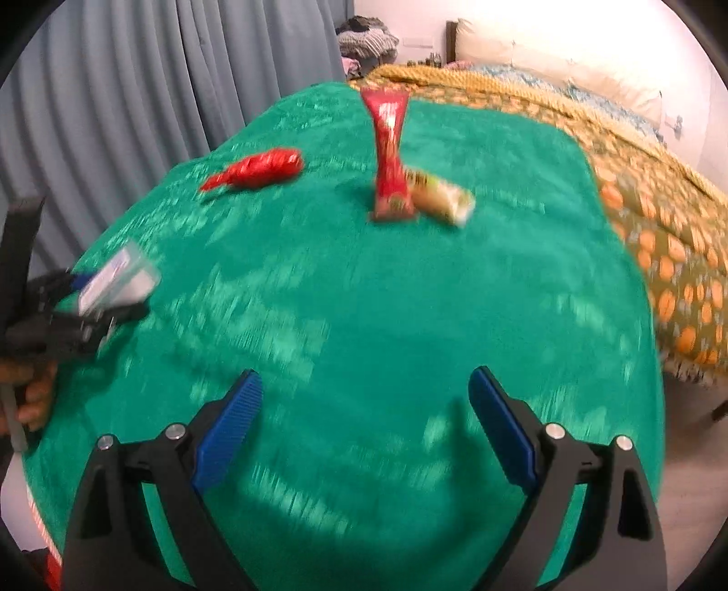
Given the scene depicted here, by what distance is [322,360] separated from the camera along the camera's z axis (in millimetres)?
143

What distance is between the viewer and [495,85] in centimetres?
70.8

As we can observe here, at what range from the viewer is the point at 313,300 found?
17.1 cm

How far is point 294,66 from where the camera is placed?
1192 millimetres

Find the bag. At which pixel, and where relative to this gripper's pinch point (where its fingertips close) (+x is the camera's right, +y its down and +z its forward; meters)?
(259, 170), offset (-0.115, -0.177, 0.138)

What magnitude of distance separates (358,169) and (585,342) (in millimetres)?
274

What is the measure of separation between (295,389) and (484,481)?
0.330 ft

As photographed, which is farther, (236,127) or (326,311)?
(236,127)

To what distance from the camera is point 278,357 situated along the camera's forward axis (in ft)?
0.475

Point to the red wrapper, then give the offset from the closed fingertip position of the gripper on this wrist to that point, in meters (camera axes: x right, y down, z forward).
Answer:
(389,154), offset (0.019, -0.150, 0.069)

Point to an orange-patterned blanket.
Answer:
(673, 254)

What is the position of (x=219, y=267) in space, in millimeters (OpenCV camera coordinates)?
(-114, -25, 199)

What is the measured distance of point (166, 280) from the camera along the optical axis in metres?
0.197

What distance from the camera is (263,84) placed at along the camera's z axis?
1.157 metres

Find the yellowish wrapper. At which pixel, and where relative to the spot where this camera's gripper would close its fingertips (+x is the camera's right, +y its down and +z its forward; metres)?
(441, 195), offset (0.061, -0.119, 0.076)

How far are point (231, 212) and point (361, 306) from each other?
18.8 centimetres

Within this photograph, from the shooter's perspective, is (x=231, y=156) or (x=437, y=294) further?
(x=231, y=156)

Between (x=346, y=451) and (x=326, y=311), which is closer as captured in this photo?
(x=346, y=451)

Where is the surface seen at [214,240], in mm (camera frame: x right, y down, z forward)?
(-136, -54, 226)

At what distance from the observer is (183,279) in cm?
19.4

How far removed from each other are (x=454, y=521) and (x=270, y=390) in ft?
0.355
